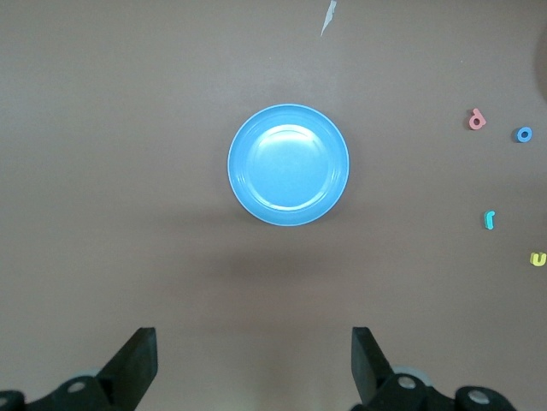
[request] Please give the horizontal and the vertical move that line up the jaws with the blue plate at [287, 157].
(A) left by 2.9 cm, then up by 11.3 cm
(B) right by 2.9 cm, then up by 11.3 cm
(C) left by 2.9 cm, then down by 11.3 cm
(D) right by 2.9 cm, then down by 11.3 cm
[reply] (B) right by 2.9 cm, then up by 11.3 cm
[request] Distance the end effector must still advance to come level with the blue plate?
(A) 39.9 cm
(B) 22.2 cm
(C) 71.7 cm
(D) 12.3 cm
[reply] (A) 39.9 cm
